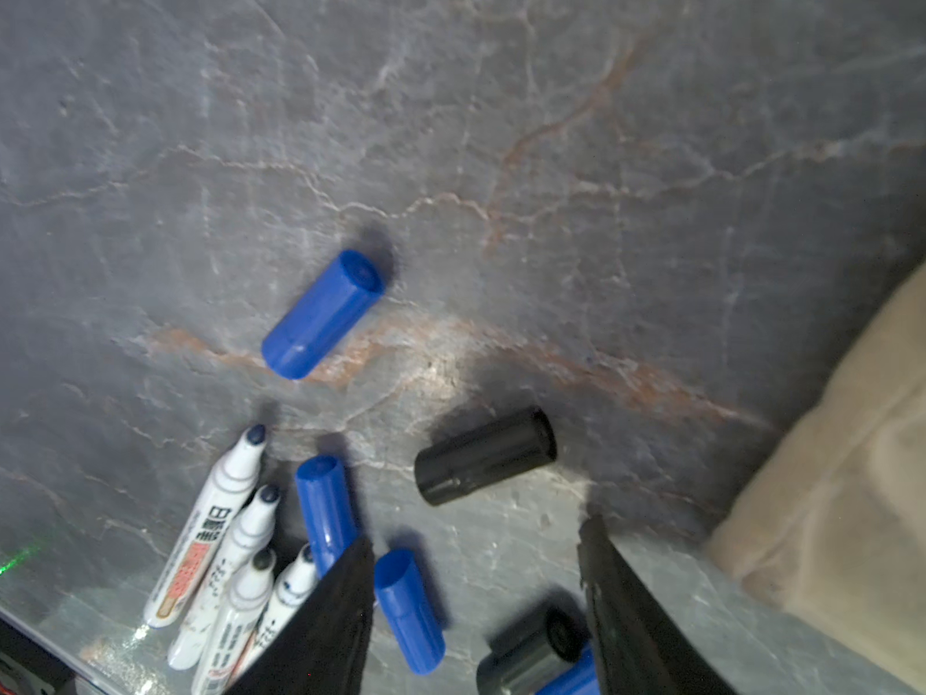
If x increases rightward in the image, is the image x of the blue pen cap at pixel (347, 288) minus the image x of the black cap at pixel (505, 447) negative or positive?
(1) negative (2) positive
1
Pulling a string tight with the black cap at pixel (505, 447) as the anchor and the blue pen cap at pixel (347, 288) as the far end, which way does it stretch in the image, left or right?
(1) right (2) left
2
